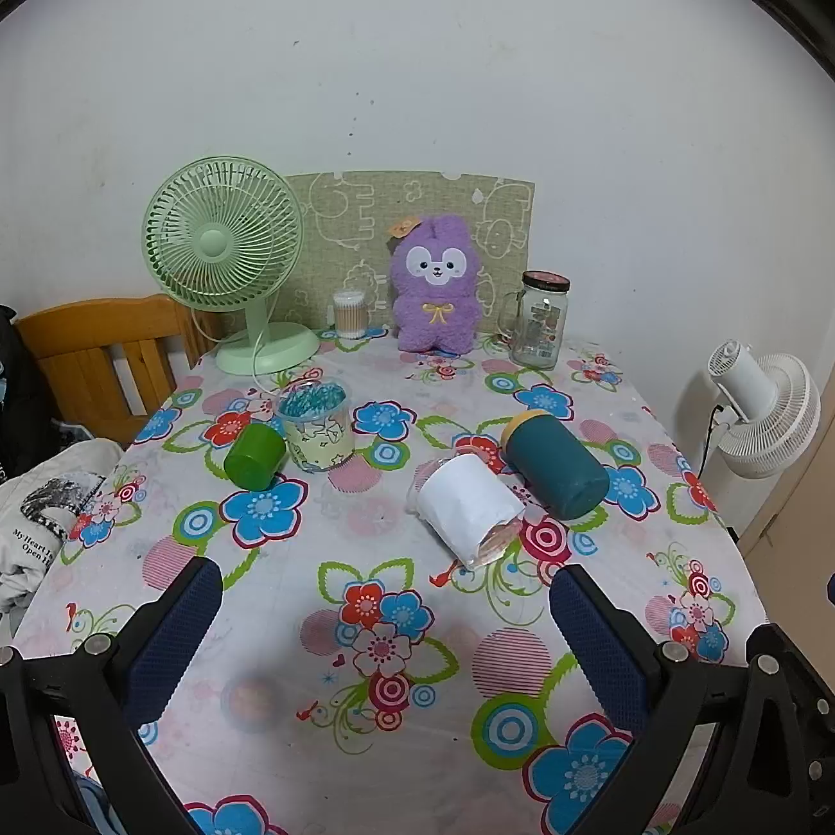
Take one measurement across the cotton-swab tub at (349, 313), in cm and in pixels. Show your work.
Real size ≈ 8.5 cm
Opposite edges: (348, 289), (352, 339)
Size in pixels = √((352 - 348)² + (339 - 289)²) = 50 px
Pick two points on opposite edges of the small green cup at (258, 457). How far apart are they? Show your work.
Real size ≈ 5.1 cm
Opposite edges: (233, 443), (279, 470)
Size in pixels = √((279 - 233)² + (470 - 443)²) = 53 px
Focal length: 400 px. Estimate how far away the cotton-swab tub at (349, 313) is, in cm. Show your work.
Distance = focal length · real size / size in pixels = 400 · 8.5 / 50 = 68.0 cm
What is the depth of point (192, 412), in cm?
49.0
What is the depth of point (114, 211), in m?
0.528
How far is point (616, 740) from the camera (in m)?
0.176
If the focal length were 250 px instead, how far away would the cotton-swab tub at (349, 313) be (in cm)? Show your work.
Distance = focal length · real size / size in pixels = 250 · 8.5 / 50 = 42.5 cm
